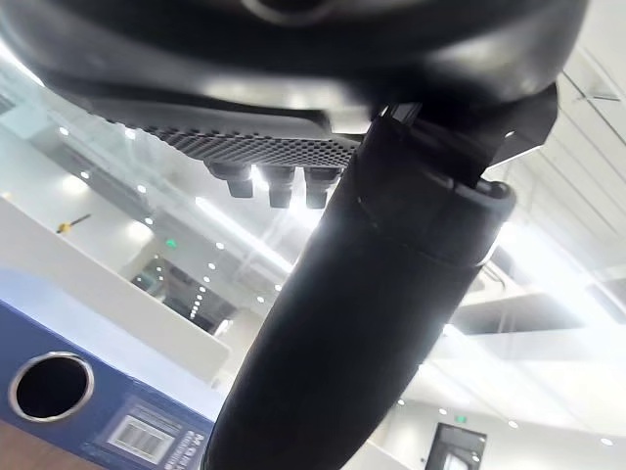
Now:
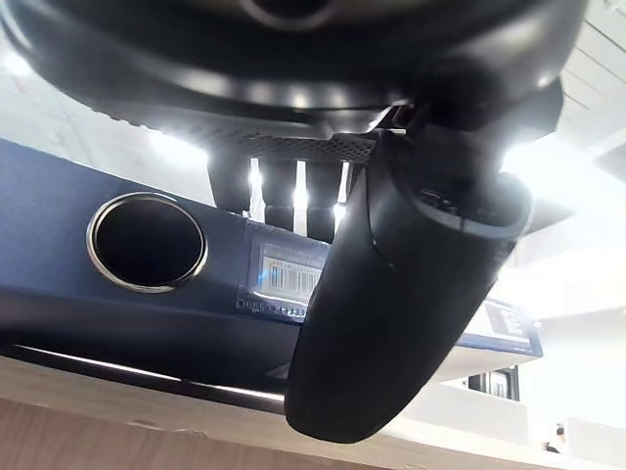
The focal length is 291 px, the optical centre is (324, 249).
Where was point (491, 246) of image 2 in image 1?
on the gripper
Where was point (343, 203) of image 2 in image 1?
hidden
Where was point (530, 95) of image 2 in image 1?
on the gripper
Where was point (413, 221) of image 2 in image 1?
on the gripper
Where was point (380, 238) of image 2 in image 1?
on the gripper
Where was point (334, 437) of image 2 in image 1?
out of view
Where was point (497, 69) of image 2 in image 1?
on the gripper
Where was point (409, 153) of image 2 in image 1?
on the gripper
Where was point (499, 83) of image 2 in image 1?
on the gripper
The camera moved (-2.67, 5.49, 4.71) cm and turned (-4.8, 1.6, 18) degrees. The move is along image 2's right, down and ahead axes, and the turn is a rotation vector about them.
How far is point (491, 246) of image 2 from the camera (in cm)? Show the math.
Match in image 1: it moves with the camera, so can't triangulate
Depth by eye ~ 4.6 cm
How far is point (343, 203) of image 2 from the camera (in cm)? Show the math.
Match in image 1: hidden, so can't triangulate
Depth by eye ~ 13.2 cm
